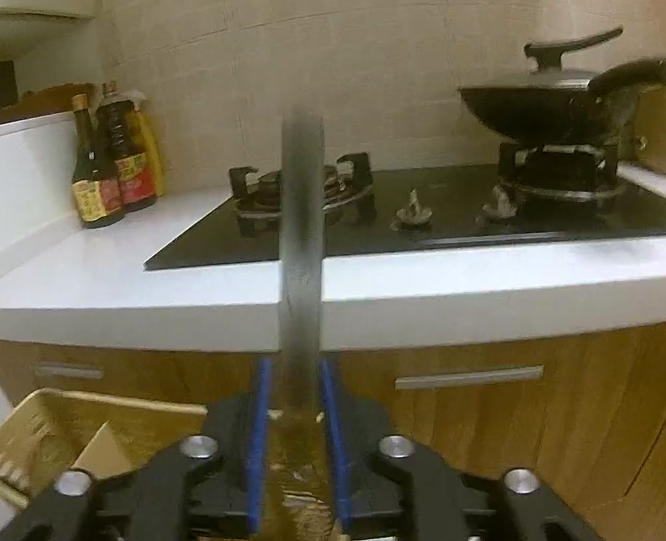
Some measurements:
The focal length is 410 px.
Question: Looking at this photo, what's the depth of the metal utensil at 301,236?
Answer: Its depth is about 12.2cm.

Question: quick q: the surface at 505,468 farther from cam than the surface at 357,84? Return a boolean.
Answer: false

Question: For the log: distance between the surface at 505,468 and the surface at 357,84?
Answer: Estimated: 75.7cm.

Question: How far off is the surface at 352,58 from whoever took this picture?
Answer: 79.0cm or so.

